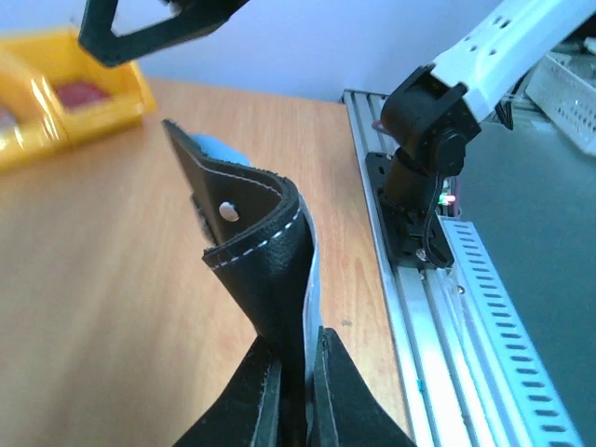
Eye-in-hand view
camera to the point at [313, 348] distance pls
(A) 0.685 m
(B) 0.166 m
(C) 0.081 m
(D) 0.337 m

C

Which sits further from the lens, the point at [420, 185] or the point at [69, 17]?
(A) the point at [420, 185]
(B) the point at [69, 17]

B

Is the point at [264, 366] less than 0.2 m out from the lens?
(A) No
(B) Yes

B

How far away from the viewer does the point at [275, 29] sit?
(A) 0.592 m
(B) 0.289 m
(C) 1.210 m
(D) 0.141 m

A

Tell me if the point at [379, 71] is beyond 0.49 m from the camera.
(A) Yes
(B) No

A

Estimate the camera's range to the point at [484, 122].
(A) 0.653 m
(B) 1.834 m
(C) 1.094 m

A

